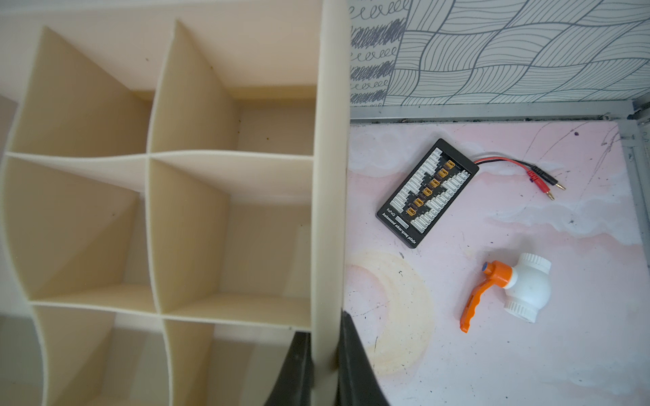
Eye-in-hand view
Estimate the true distance between the surface at (143, 24) and the surface at (536, 150).

45.7 cm

Estimate the true distance between the surface at (535, 51) and the surface at (492, 191).

16.4 cm

Estimate the true distance between the surface at (579, 86) and the surface at (339, 302).

47.9 cm

Say which is more distant from the camera: the surface at (339, 302) or the surface at (536, 150).

The surface at (536, 150)

Compared to the surface at (143, 24), how much farther from the lens is the surface at (579, 86)?

22.3 cm

Please report the distance between the lens and the surface at (535, 51).

27.1 cm

Tell me: the surface at (537, 280) or the surface at (492, 191), which is nearer the camera?

The surface at (537, 280)

